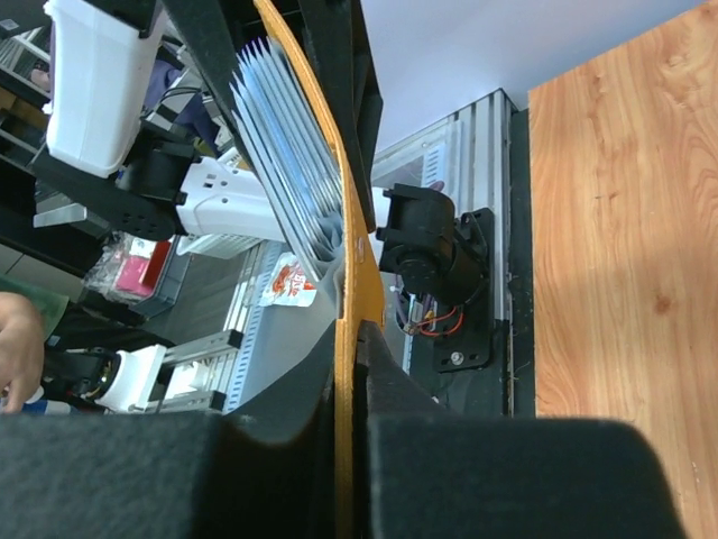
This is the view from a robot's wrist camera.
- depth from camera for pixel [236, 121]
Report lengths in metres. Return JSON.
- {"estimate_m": 0.172}
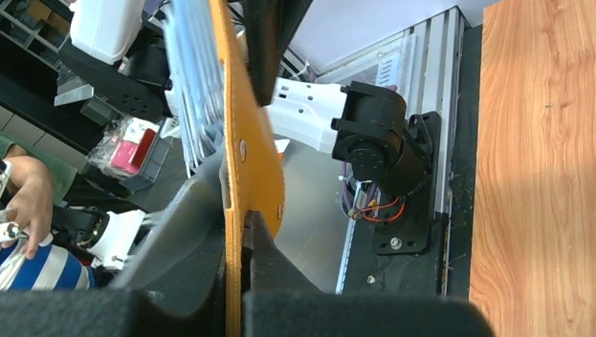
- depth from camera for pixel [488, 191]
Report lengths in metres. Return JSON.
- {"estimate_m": 0.456}
